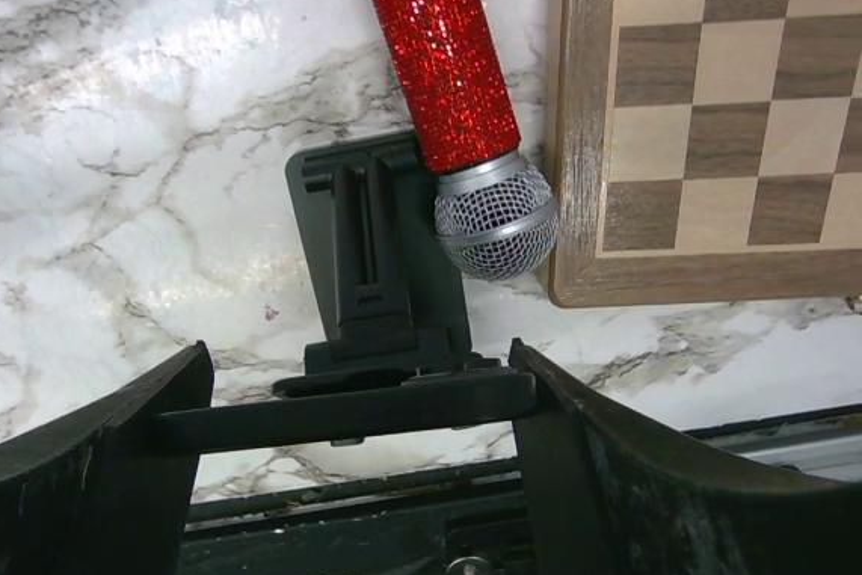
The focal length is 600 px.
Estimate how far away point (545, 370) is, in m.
0.12
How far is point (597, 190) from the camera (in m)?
0.25
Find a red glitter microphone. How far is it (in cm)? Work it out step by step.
Position in the image: (494, 202)
Edge pixels: (408, 103), (501, 76)
Span in the image = sqrt((501 - 408)^2 + (103 - 76)^2) = 97 px
Actual span ≈ 3.6 cm
Distance = focal length * actual span / span in the image = 600 * 3.6 / 97 = 22.3 cm
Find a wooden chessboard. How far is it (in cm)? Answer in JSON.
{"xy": [705, 97], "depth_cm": 23.1}
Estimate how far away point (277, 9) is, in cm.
24.9
